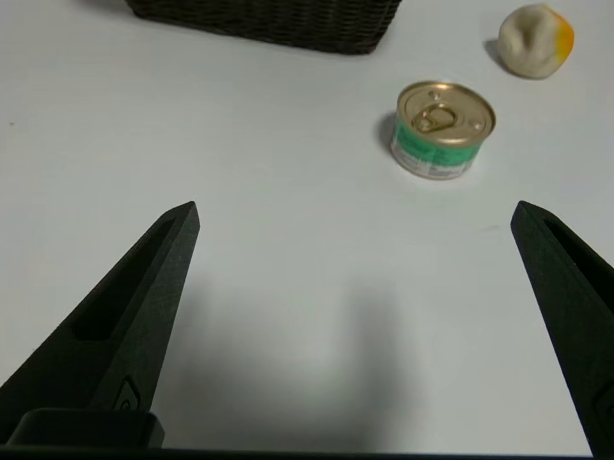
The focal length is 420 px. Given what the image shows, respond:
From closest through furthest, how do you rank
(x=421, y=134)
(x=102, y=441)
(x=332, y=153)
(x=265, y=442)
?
(x=102, y=441)
(x=265, y=442)
(x=421, y=134)
(x=332, y=153)

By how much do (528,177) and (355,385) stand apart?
0.211 metres

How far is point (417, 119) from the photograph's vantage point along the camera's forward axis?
0.287 m

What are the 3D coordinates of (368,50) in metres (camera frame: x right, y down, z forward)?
(0.057, -0.165, 0.384)

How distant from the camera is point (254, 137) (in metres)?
0.311

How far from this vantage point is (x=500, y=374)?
0.216 m

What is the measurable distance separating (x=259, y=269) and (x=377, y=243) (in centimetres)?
7.6

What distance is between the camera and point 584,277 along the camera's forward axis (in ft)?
0.303

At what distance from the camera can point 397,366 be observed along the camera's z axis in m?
0.215

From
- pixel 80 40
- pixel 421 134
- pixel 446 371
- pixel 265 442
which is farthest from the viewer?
pixel 80 40

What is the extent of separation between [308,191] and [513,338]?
0.153 m

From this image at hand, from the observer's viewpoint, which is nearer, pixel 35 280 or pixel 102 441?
pixel 102 441

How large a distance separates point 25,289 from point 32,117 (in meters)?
0.147

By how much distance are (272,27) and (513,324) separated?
0.311 metres

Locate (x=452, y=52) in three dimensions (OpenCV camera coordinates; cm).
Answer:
(14.4, -17.6, 40.7)

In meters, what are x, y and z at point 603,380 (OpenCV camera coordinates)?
(0.059, 0.030, 0.081)

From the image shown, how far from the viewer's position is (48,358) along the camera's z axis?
74mm

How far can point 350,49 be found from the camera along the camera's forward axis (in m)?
0.382

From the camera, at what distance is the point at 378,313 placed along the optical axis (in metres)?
0.232

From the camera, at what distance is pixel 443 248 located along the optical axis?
0.862 feet

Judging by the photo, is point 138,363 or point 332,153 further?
point 332,153

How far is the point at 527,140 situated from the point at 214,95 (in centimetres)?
25.6

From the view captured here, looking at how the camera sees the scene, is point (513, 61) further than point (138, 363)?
Yes
